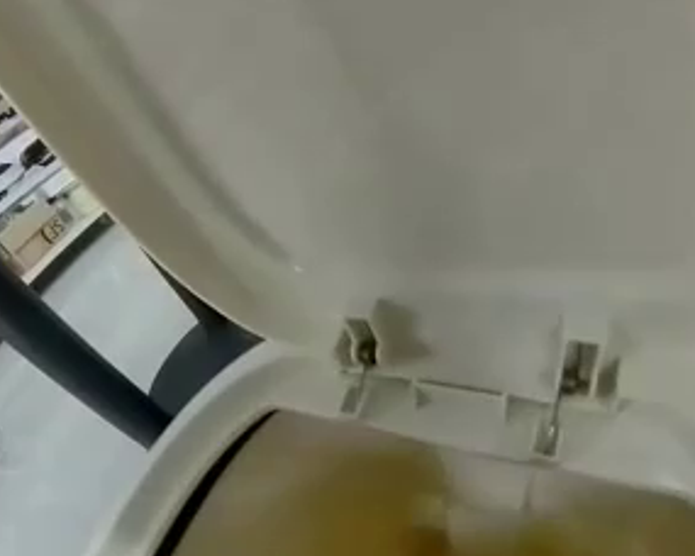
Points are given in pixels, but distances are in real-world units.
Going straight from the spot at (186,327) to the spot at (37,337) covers 0.506 metres.
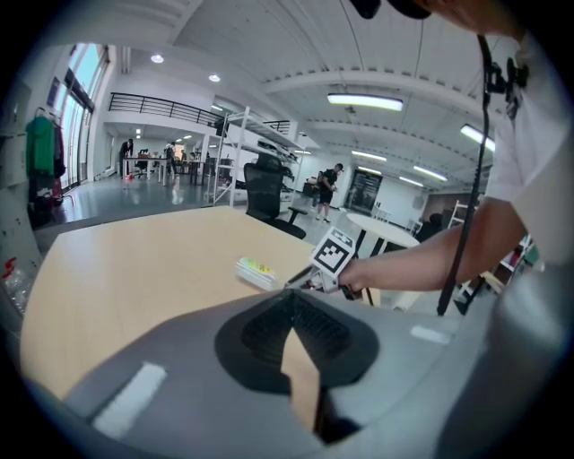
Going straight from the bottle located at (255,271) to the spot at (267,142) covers 2.482 metres.
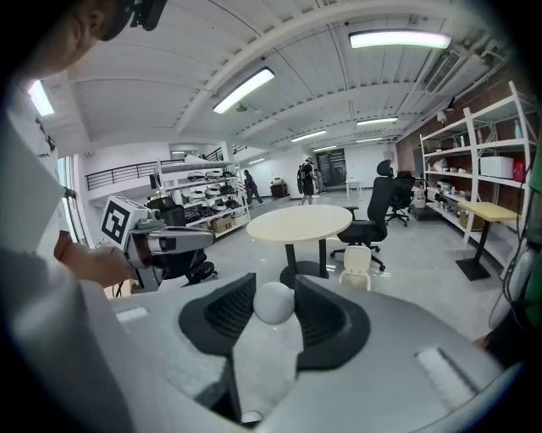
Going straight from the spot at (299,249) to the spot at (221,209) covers 1.983 metres.
